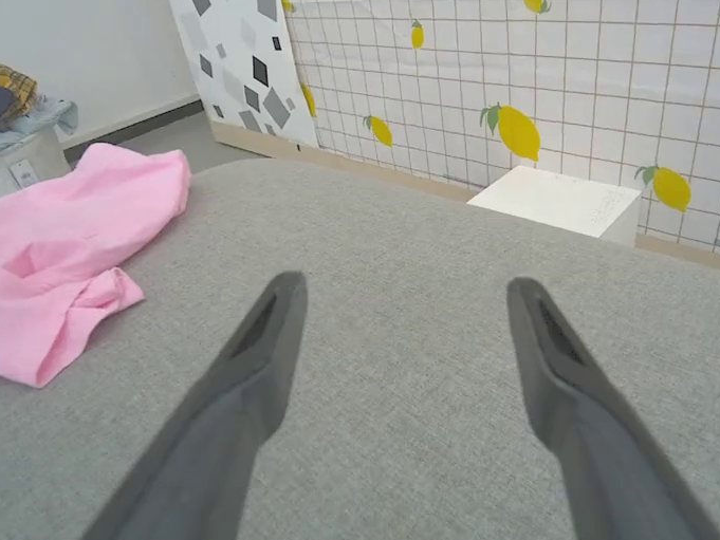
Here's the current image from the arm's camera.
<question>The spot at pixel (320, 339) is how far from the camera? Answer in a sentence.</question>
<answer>The spot at pixel (320, 339) has a depth from the camera of 11.0 inches.</answer>
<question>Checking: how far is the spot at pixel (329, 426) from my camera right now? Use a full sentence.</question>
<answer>The distance from the camera to the spot at pixel (329, 426) comes out to 9.1 inches.</answer>
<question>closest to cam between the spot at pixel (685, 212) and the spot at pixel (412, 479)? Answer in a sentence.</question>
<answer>The spot at pixel (685, 212) and the spot at pixel (412, 479) differ in depth, and the closer of them is the spot at pixel (412, 479).</answer>
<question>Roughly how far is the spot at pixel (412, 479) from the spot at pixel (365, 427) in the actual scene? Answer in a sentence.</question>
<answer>Going straight from the spot at pixel (412, 479) to the spot at pixel (365, 427) covers 1.3 inches.</answer>
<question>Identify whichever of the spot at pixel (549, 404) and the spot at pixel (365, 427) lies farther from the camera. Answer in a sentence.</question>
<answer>Of the spot at pixel (549, 404) and the spot at pixel (365, 427), the one sitting further away is the spot at pixel (365, 427).</answer>
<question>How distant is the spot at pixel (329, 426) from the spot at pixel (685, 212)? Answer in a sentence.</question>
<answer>Taking depth into account, the spot at pixel (685, 212) and the spot at pixel (329, 426) are 28.4 inches apart.</answer>
